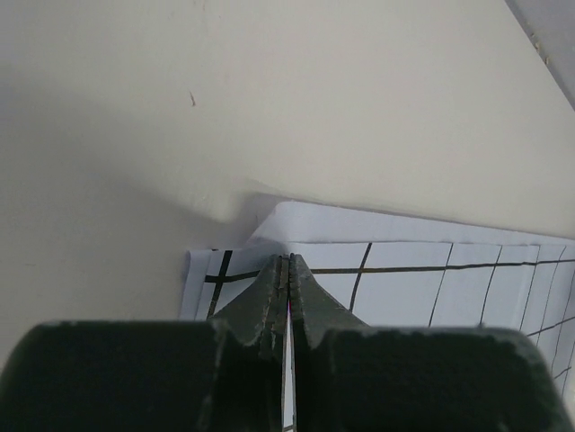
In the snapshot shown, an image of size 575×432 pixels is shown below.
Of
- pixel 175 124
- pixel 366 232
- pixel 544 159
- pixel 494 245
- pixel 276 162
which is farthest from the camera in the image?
pixel 544 159

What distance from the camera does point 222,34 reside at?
0.124 m

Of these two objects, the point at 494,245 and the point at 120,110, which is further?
the point at 494,245

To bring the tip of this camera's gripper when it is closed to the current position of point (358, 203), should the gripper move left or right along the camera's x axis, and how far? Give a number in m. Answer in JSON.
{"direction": "right", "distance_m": 0.036}

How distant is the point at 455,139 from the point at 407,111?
54 millimetres

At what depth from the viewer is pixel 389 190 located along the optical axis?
193 millimetres

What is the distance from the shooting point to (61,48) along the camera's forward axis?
0.320ft

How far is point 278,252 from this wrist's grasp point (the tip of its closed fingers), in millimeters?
7

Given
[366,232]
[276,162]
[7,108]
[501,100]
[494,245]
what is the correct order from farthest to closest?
[494,245]
[501,100]
[366,232]
[276,162]
[7,108]

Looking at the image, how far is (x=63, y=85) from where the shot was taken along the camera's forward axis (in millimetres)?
99

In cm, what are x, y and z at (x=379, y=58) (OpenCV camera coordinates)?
(4.5, -7.9, 17.2)

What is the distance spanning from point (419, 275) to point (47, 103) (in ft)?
0.676

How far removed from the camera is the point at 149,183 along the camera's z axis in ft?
0.386

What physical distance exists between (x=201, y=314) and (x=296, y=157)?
7.5cm

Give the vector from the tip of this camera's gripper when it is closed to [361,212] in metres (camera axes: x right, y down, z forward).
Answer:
(0.038, -0.021, 0.031)

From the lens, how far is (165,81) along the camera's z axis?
0.379ft

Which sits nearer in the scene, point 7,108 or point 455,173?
point 7,108

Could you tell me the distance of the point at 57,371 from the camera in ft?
0.100

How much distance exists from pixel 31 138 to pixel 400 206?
0.564 ft

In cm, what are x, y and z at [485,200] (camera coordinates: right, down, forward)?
(14.8, -1.4, 26.2)

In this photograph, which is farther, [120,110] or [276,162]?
[276,162]

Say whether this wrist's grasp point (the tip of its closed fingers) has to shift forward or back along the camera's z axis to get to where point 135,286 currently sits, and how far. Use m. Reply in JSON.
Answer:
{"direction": "back", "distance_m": 0.029}

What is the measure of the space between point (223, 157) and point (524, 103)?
0.265 metres

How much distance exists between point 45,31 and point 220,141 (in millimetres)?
59

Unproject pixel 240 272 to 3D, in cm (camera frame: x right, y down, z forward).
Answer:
(-1.9, 2.1, 14.3)

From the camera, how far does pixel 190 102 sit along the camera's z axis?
0.121m

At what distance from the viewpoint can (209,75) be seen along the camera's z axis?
0.124m
